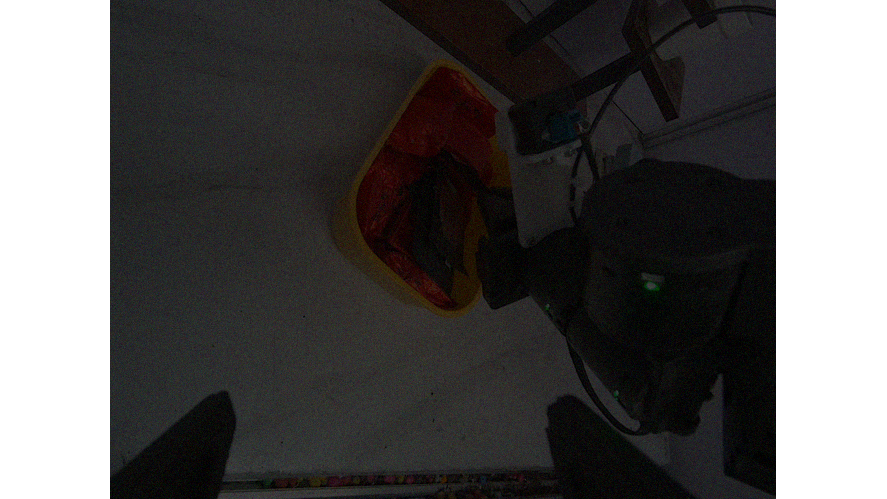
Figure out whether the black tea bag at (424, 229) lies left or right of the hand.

Aligning the TCP with the black tea bag at (424, 229) requires a shift to the right.

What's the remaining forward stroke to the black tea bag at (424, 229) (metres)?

The approach-axis offset between the TCP and the black tea bag at (424, 229) is 0.202 m.

